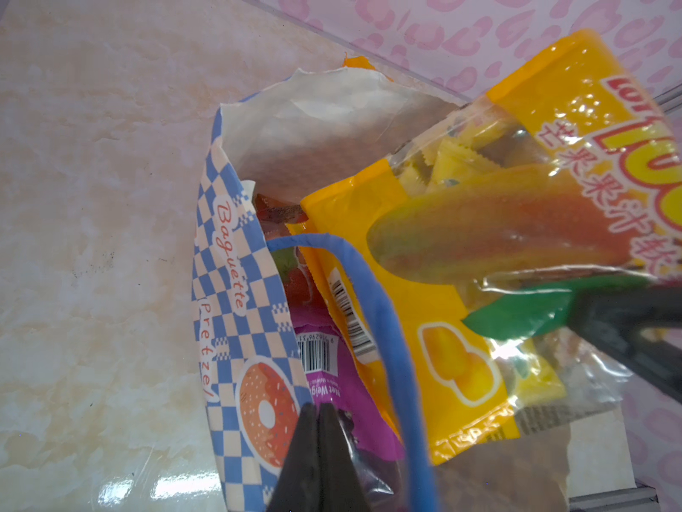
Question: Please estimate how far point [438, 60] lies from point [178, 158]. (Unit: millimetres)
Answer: Roughly 541 millimetres in a straight line.

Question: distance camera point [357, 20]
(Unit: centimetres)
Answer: Its depth is about 53 centimetres.

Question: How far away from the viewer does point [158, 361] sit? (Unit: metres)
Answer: Looks like 0.30 metres.

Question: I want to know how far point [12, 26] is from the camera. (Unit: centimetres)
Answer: It's about 31 centimetres away.

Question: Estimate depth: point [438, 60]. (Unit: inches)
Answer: About 24 inches.

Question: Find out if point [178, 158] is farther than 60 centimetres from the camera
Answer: no

